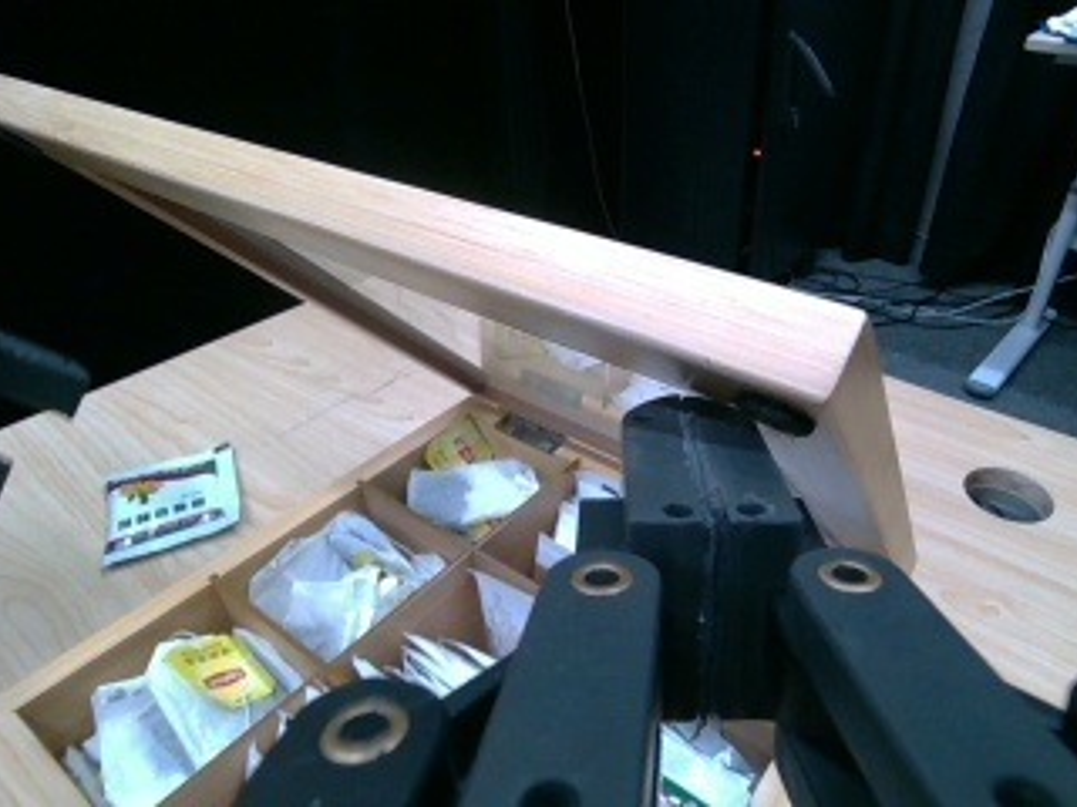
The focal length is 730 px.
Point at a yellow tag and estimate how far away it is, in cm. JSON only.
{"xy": [213, 660], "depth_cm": 26.0}
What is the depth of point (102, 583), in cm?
37.0
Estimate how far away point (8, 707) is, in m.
0.233
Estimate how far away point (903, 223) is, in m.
2.294
